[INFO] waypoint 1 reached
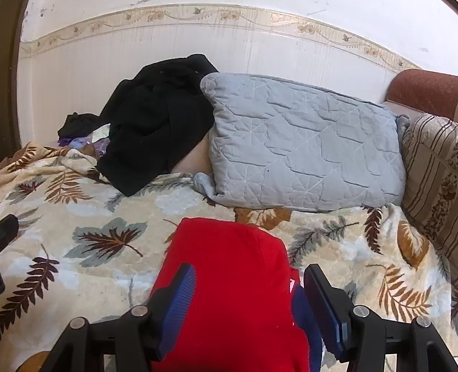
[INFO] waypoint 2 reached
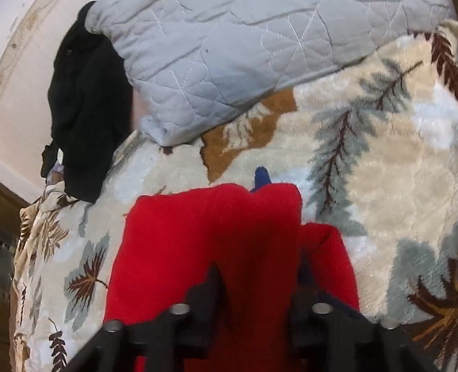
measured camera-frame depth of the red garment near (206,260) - 5 inches.
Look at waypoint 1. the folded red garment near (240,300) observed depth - 9 inches.
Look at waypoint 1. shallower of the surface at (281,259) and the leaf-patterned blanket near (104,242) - The surface at (281,259).
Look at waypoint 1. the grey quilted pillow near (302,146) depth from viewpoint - 20 inches.
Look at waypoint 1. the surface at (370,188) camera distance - 19 inches.
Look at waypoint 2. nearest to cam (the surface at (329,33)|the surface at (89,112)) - The surface at (329,33).
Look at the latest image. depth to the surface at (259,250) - 4 inches.
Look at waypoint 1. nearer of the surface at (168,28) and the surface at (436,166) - The surface at (436,166).
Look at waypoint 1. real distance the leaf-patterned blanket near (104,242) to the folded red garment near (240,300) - 11 inches.
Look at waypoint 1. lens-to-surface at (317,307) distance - 3 inches.
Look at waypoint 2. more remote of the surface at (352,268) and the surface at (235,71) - The surface at (235,71).
